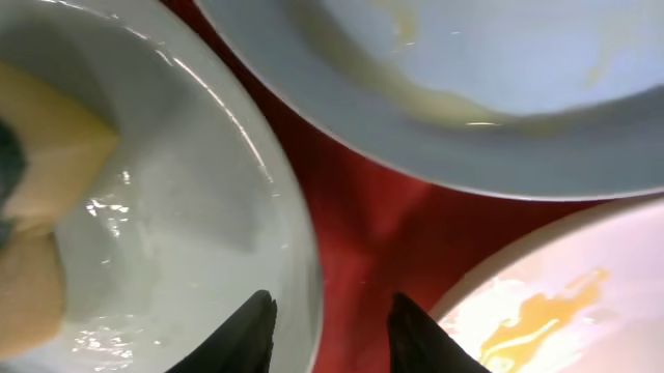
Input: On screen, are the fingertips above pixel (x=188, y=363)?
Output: Yes.
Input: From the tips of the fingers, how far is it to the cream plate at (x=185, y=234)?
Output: Roughly 0.056 metres.
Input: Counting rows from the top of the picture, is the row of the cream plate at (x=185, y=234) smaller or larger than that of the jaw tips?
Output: Smaller.
